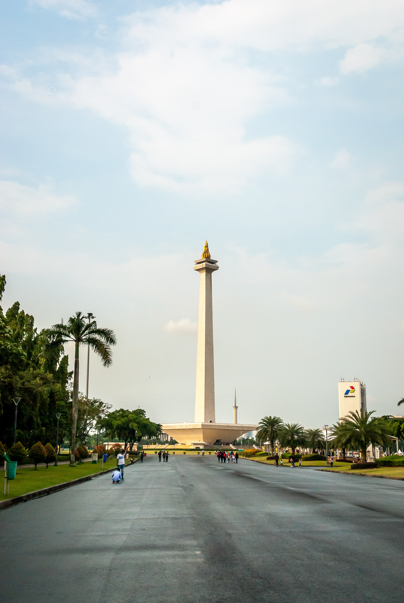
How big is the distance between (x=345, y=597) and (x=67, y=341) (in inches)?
1504

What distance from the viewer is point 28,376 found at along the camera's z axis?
4272 cm

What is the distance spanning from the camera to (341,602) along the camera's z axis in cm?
603

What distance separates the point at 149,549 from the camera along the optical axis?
9.15 meters

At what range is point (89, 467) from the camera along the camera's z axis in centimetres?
4316

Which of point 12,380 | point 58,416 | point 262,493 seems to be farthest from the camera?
point 58,416

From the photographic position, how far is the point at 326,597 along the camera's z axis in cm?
625

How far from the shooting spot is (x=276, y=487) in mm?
24297

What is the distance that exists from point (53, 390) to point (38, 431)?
228 inches

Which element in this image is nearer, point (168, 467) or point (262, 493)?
point (262, 493)

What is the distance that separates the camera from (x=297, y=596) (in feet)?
20.6

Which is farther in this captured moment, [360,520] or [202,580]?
[360,520]

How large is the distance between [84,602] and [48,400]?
41.1 metres

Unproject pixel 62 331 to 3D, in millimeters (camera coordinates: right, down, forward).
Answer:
(-10246, 2234, 42375)

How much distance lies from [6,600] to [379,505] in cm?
1306

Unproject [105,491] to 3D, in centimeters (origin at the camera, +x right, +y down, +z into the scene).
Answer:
(-371, 733, 2217)

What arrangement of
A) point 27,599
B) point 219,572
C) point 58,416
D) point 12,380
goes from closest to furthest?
point 27,599, point 219,572, point 12,380, point 58,416

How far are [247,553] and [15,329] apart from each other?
128 ft

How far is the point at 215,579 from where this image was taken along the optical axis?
7074 millimetres

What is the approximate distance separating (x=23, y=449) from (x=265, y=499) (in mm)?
24503

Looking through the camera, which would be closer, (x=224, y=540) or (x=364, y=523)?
(x=224, y=540)

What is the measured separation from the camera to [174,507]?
15.8m

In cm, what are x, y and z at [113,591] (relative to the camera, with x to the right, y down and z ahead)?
(-100, 329, 652)
